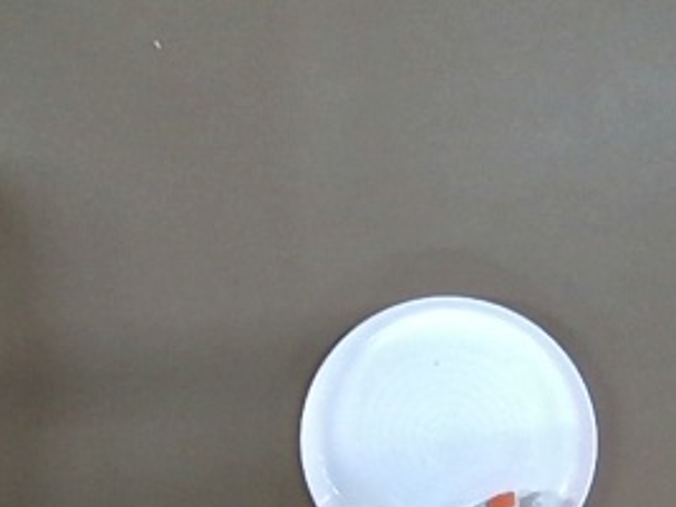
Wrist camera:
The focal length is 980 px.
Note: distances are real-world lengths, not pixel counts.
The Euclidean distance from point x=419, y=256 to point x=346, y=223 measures two inches.
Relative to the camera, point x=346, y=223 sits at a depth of twenty-four inches.
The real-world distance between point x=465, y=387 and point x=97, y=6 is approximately thirteen inches.
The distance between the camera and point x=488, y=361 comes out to twenty-four inches.
